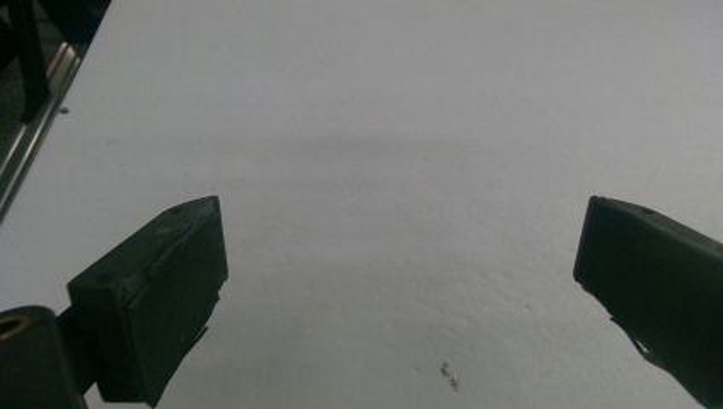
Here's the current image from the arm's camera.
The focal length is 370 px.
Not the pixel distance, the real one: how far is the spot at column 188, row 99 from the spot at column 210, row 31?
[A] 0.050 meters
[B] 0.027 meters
[A]
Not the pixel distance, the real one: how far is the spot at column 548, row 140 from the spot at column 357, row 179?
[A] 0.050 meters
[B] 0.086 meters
[B]
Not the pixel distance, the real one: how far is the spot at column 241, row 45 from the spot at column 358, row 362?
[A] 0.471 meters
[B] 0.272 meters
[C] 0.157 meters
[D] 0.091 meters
[C]
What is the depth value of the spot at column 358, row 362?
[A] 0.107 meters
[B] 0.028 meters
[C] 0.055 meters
[A]
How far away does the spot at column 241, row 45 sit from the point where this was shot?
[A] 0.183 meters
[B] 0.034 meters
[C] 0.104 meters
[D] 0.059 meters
[A]
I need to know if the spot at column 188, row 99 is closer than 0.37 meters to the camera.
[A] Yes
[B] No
[A]
